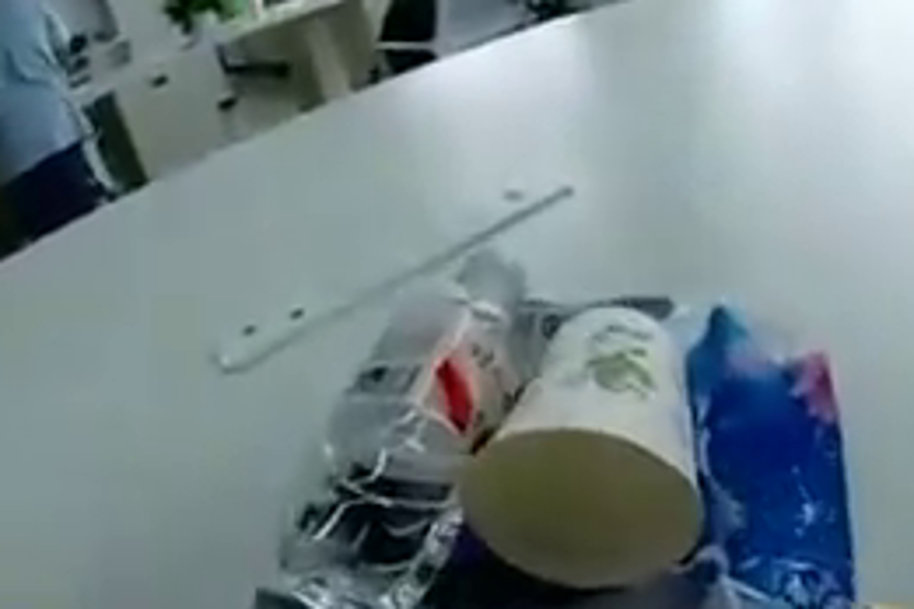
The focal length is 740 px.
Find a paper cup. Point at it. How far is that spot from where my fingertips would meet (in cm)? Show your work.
Where the fingertips would meet: at (432, 599), depth ≈ 12.4 cm
Paper cup: at (579, 488), depth ≈ 20.8 cm
Ahead = object depth - fingertip depth = 20.8 - 12.4 = 8.4 cm
Right of the fingertips ≈ 4.1 cm
Down from the fingertips ≈ 0.0 cm
Total distance = √(ahead² + right² + down²) = √(8.4² + 4.1² + 0.0²) = 9.3 cm
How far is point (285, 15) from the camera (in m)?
3.105
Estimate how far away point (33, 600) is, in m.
0.310
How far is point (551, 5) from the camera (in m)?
2.764
